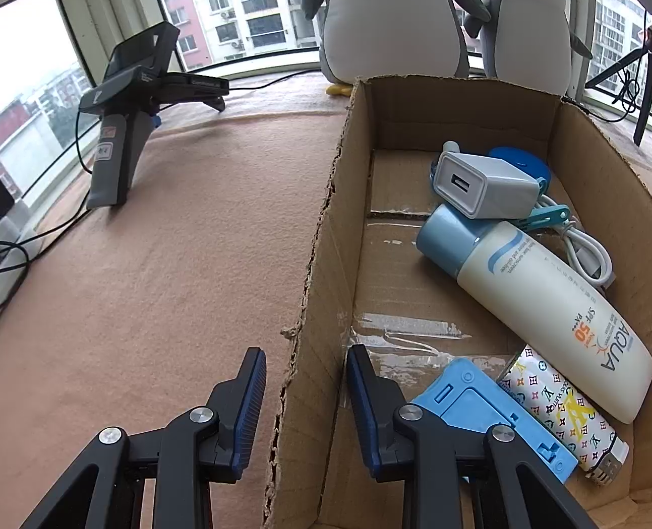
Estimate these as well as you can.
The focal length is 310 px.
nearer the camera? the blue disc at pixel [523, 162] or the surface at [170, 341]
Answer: surface at [170, 341]
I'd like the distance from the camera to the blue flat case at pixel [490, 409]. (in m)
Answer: 0.096
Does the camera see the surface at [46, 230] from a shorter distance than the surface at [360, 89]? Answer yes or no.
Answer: no
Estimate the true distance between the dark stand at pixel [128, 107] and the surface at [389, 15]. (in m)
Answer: 0.273
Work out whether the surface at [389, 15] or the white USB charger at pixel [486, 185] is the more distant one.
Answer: surface at [389, 15]
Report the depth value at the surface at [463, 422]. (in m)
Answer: 0.096
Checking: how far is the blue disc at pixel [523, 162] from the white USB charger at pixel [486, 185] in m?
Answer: 0.096
